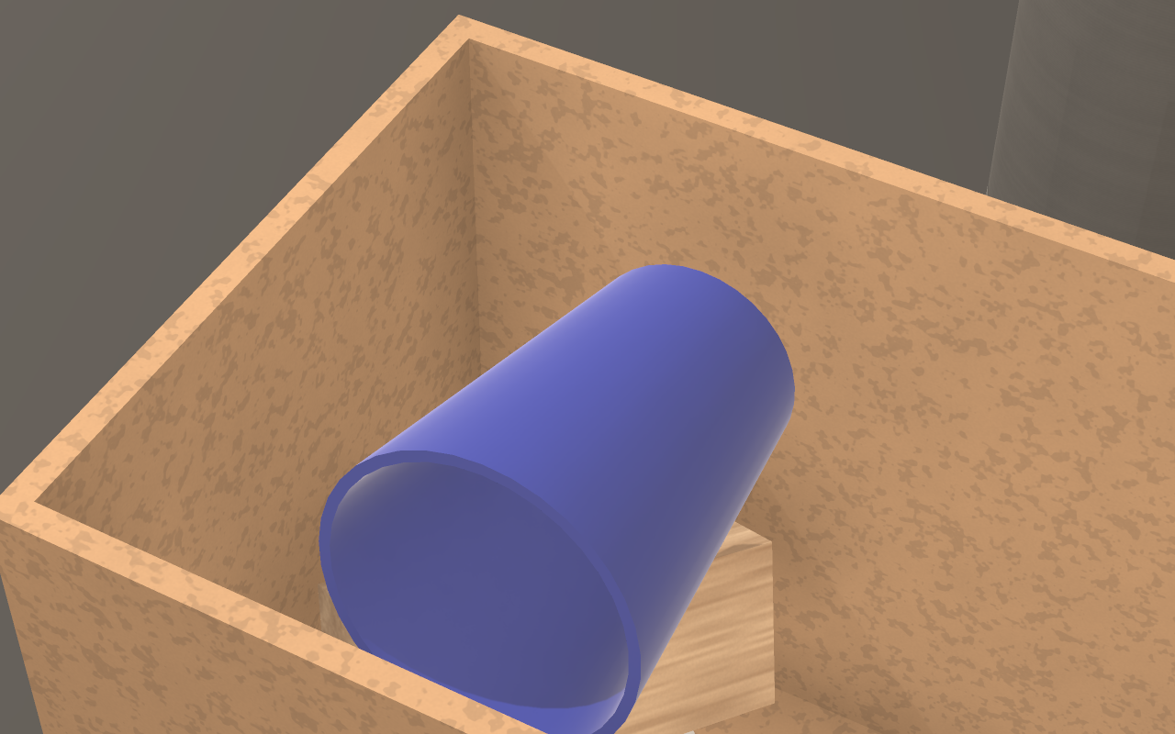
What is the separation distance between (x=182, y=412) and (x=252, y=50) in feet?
1.453

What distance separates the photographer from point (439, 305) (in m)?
0.670

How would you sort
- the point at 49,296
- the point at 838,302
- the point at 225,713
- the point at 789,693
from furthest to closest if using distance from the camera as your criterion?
the point at 49,296 > the point at 789,693 > the point at 838,302 > the point at 225,713

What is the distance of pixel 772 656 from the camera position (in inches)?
26.11

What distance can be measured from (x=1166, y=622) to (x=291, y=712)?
25.9 cm

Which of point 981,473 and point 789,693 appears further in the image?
point 789,693

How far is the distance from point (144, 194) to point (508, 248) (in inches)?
11.15

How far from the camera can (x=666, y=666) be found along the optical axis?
64.4 centimetres

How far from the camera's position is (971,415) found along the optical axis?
0.625 m

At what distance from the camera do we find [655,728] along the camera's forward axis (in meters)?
0.648

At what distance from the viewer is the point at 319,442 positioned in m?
0.631

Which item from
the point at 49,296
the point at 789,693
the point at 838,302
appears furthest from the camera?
the point at 49,296

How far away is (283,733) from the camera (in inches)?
20.00

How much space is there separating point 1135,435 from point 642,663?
16.1 centimetres

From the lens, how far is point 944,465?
0.642 metres

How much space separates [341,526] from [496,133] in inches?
5.75

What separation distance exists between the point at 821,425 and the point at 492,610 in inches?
4.98

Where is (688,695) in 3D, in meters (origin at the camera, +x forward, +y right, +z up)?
(0.651, 0.028, -0.090)

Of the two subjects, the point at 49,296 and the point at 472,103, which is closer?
the point at 472,103

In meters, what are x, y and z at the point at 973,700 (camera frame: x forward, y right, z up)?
(0.702, 0.114, -0.099)

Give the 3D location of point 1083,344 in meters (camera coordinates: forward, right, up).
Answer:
(0.589, 0.123, 0.006)

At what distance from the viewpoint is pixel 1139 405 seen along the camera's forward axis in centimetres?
59.3
